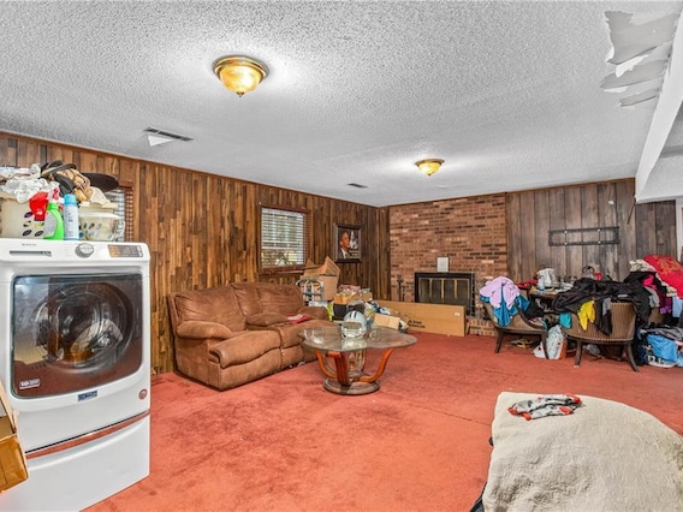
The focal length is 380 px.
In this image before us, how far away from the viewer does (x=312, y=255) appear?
5935mm

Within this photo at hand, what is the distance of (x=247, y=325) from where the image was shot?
4367 mm

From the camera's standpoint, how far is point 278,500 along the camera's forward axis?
73.5 inches

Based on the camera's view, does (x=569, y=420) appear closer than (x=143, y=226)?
Yes

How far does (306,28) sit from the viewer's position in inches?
67.7

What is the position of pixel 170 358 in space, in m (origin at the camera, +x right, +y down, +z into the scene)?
(-1.85, 1.11, 4.00)

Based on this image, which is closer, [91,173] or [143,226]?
[91,173]

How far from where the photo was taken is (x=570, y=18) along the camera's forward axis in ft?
5.56

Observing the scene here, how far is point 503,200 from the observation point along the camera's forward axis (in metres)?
6.08

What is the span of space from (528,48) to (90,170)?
11.9 ft

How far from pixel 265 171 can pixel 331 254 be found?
2.24 meters

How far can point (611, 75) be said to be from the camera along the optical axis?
221cm

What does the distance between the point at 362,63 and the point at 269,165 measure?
2.32 m

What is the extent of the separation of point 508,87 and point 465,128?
711 mm

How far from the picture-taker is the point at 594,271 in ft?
17.5

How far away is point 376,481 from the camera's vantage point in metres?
2.04

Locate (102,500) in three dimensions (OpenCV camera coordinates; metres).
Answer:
(-1.20, 1.23, 1.85)

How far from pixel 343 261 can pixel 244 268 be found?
2095mm

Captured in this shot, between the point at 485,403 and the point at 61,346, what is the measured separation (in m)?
2.98

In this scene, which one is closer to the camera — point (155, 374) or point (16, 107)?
point (16, 107)

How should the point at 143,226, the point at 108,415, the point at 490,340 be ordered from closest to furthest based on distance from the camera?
the point at 108,415
the point at 143,226
the point at 490,340

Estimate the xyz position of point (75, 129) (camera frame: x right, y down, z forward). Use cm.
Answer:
(-213, -101, 293)

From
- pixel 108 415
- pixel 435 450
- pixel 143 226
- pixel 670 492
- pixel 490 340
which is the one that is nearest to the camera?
pixel 670 492
